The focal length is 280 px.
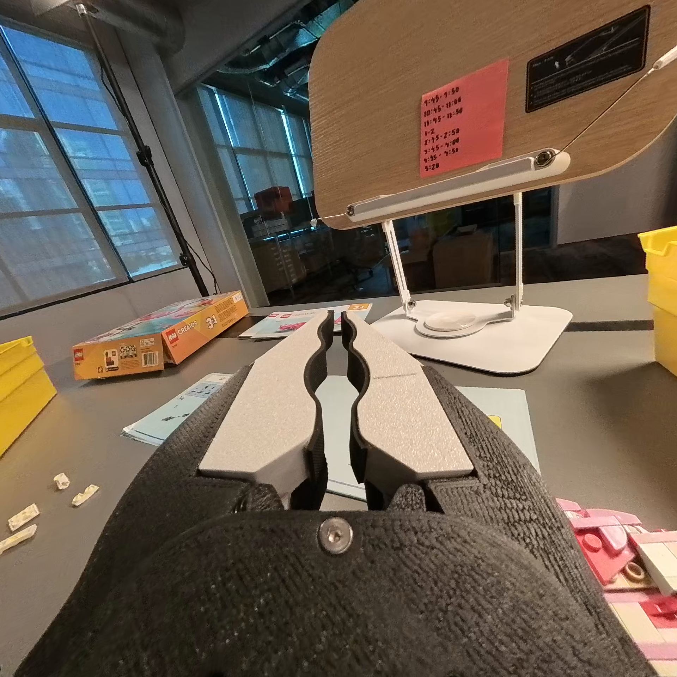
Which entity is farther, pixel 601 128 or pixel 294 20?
pixel 294 20

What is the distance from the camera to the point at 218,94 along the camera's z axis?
3.85 meters

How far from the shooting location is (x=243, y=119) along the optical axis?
4245 millimetres

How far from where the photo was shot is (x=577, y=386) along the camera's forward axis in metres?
0.22

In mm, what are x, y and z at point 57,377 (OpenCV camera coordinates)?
(-561, 78, 566)

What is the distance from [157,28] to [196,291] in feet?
7.65

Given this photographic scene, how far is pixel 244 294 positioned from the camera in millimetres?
3601

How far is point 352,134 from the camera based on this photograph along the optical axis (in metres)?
0.34

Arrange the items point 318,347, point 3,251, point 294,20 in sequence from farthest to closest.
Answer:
point 294,20 > point 3,251 > point 318,347

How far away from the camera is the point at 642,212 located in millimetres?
2813

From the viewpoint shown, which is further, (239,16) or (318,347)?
(239,16)

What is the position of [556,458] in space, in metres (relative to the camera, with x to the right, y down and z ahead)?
(0.132, 0.073, 0.172)

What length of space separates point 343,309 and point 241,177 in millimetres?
4526

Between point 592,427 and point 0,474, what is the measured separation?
53.7 centimetres

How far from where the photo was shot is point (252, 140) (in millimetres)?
4380

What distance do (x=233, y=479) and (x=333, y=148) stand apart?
408 millimetres

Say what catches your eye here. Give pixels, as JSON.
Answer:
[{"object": "blue booklet", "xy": [497, 418]}]

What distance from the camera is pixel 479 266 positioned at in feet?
8.31
